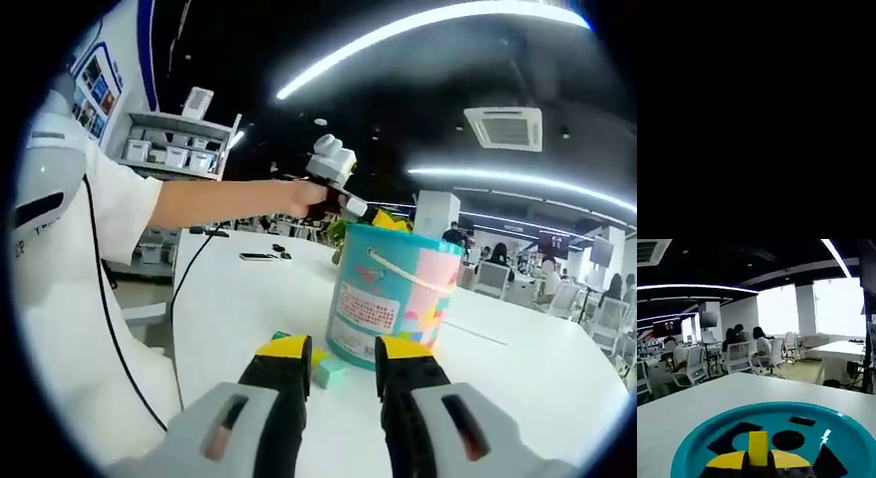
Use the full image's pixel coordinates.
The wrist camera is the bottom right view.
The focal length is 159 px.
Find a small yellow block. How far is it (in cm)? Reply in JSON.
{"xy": [759, 446], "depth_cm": 11.7}
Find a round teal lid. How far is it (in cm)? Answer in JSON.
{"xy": [849, 448], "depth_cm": 12.4}
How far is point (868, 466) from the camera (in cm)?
9.1
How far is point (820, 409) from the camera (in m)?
0.19
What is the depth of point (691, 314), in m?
5.44
